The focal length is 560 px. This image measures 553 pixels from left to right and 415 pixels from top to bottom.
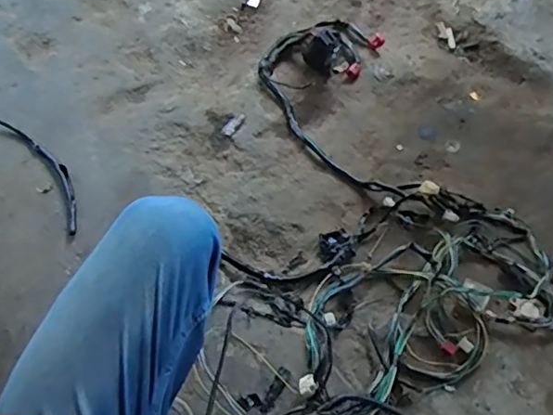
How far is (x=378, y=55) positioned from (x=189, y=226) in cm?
74.0

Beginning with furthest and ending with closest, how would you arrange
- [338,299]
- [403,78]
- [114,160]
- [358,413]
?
[403,78] → [114,160] → [338,299] → [358,413]

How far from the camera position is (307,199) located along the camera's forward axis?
97.8cm

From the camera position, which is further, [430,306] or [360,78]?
[360,78]

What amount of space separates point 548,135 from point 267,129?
1.690 feet

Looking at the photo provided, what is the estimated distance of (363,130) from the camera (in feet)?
3.470

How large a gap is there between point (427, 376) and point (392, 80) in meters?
0.566

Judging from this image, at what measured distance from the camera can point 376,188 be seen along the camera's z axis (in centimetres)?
99.0

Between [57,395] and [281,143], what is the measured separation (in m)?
0.642

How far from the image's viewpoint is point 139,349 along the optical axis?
50.5 cm

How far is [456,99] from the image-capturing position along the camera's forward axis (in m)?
1.091

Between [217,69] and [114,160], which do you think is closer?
[114,160]

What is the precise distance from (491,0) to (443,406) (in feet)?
2.764

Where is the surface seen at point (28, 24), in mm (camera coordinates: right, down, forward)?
(-497, -365, 1140)

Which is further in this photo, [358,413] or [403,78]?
[403,78]

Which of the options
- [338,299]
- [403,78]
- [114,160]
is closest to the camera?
[338,299]

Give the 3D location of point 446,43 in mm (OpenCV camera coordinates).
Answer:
(344, -331, 1165)

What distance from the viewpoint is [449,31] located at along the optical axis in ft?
3.865

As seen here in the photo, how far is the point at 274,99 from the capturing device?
1.084m

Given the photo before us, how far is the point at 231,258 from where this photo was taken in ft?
2.966

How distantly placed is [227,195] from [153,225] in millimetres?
458

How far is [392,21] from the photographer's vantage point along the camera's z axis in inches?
47.23

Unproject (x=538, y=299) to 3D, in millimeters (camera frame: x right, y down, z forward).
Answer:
(411, 145, 885)
